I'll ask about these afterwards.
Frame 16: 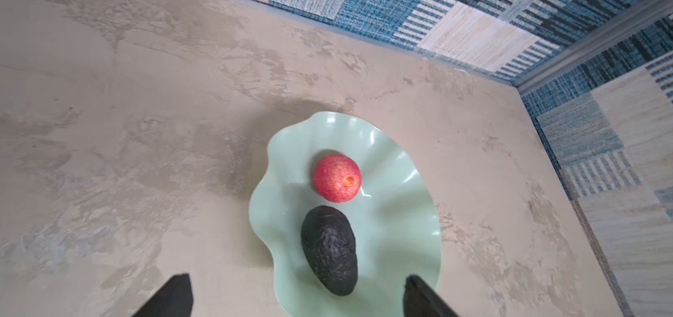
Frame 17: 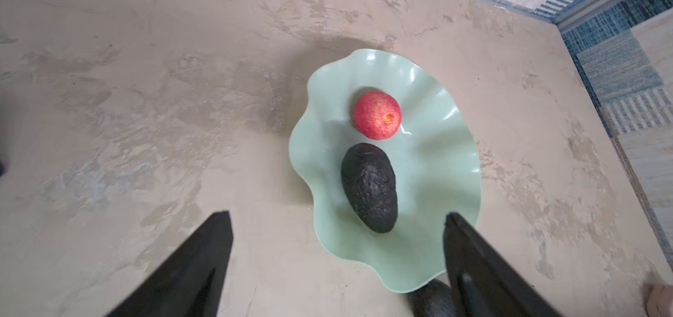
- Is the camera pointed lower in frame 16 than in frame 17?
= no
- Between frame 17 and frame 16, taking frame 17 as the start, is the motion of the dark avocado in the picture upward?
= no
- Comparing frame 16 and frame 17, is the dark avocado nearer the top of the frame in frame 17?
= yes
